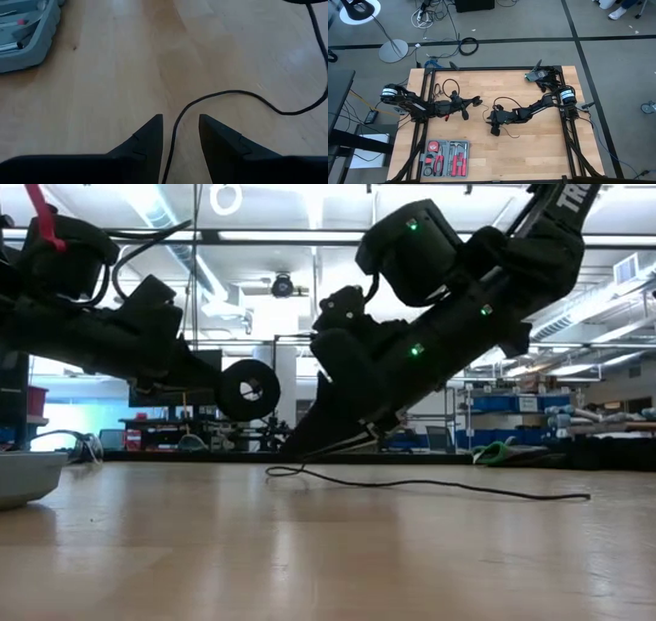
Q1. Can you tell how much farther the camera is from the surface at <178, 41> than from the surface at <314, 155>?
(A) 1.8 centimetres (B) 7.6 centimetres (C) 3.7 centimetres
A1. B

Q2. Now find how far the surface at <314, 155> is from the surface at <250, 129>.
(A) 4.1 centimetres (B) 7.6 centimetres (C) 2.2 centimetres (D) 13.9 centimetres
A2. A

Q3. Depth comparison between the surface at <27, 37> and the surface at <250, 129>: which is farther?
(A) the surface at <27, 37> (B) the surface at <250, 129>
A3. A

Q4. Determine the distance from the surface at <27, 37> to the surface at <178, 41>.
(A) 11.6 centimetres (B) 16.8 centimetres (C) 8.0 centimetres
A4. B

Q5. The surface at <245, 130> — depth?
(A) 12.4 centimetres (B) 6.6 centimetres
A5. A

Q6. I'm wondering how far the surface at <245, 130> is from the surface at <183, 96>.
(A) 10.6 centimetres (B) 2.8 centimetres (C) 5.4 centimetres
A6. C

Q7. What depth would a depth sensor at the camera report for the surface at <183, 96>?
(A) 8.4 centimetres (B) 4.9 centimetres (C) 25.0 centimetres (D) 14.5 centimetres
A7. D

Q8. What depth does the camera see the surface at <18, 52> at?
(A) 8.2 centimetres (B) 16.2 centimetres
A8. B

